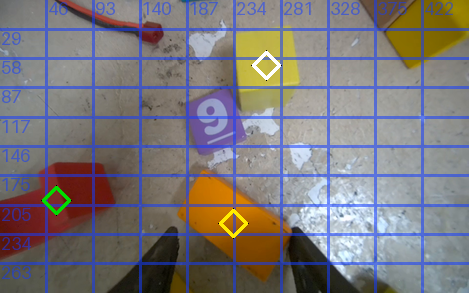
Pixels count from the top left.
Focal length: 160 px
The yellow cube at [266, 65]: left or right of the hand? right
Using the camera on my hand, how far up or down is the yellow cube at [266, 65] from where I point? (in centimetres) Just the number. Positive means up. 8.4
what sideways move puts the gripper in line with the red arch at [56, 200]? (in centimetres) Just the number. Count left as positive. 8.9
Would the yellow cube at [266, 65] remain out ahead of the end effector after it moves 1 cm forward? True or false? True.
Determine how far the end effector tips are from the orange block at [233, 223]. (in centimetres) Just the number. 1.3
